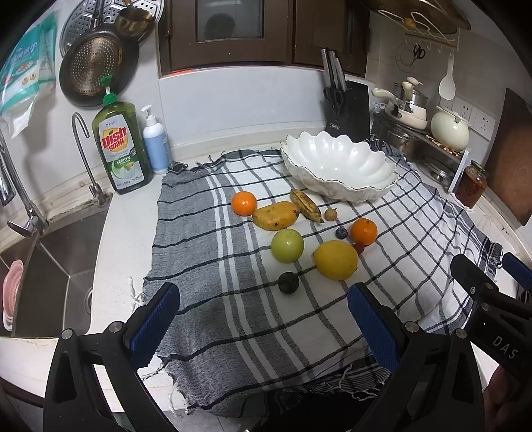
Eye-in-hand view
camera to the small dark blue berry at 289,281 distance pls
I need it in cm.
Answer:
roughly 25.4 cm
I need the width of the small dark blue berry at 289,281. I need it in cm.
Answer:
roughly 2.8 cm
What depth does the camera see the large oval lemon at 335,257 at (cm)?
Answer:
roughly 25.0 cm
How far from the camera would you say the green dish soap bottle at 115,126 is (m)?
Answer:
roughly 0.315 m
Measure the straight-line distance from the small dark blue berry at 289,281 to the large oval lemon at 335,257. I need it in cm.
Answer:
roughly 6.7 cm
